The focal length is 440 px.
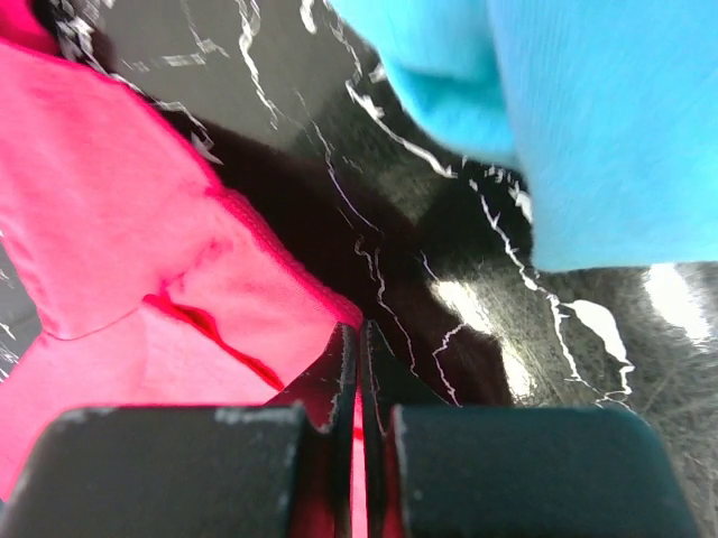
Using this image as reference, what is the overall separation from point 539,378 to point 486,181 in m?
0.076

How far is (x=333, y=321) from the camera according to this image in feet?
0.544

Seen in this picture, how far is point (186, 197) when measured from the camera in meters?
0.181

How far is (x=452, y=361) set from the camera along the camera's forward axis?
172mm

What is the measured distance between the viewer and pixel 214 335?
8.19 inches

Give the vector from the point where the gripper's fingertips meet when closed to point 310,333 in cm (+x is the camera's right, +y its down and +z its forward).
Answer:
(-2.0, 0.5, 2.8)

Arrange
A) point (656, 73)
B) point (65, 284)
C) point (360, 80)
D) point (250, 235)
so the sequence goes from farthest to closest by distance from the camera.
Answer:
point (65, 284), point (250, 235), point (360, 80), point (656, 73)

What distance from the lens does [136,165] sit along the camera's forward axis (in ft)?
0.613

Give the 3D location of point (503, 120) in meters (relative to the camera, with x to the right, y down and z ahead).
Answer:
(0.026, -0.028, 0.081)

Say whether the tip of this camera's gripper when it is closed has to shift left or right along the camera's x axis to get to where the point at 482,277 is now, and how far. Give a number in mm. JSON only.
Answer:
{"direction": "right", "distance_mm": 43}

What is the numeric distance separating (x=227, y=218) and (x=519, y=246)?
11.0cm

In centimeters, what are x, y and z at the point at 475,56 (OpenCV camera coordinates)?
(1.9, -3.8, 7.6)

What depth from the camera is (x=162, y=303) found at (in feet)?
0.714

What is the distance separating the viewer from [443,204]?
0.145 m

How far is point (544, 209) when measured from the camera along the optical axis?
0.073 m

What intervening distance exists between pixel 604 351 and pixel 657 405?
2.6cm

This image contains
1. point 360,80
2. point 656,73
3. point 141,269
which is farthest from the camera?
point 141,269

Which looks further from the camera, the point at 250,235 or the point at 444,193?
the point at 250,235

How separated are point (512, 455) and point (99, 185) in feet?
0.720

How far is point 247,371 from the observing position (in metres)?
0.204

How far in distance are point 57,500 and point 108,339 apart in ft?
0.834

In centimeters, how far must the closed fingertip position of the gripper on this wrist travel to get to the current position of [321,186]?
5.4

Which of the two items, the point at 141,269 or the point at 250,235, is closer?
the point at 250,235

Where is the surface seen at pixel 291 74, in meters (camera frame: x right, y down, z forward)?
(-0.024, -0.066, 0.145)

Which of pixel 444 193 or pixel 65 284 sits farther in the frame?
pixel 65 284

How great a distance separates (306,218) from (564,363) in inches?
4.23

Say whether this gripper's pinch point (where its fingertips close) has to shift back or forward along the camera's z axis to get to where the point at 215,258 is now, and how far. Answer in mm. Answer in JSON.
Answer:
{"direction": "forward", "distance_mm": 40}
